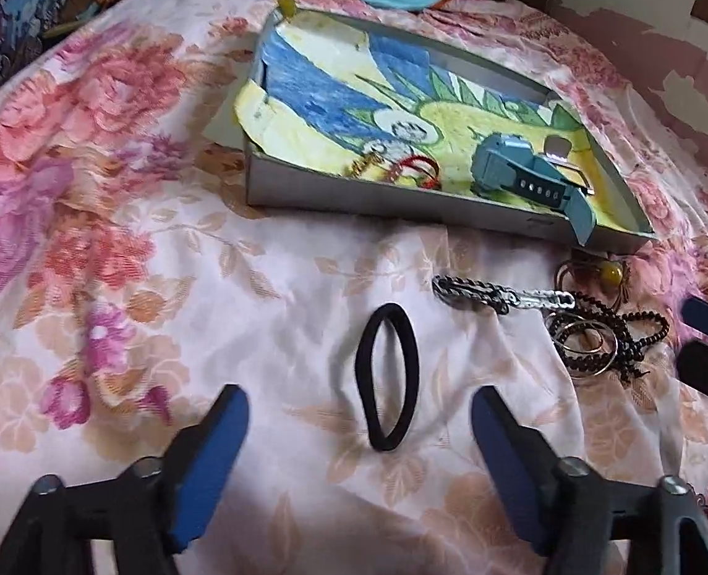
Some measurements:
Check if the surface at (567, 465) is closer to camera than the surface at (384, 401).
Yes.

What is the depth value of the surface at (260, 219)? A rough figure will do. Use a full sentence.
The distance from the camera to the surface at (260, 219) is 192mm.

Which is closer to the camera if you compare the surface at (556, 113) and the surface at (55, 245)? Use a full sentence.
Checking the surface at (556, 113) against the surface at (55, 245), the one with less depth is the surface at (55, 245).

What is the distance between the surface at (556, 113) and the surface at (260, 219), measured point to point? A rough figure will do. Use a full sentence.
The segment joining the surface at (556, 113) and the surface at (260, 219) has a length of 376mm.

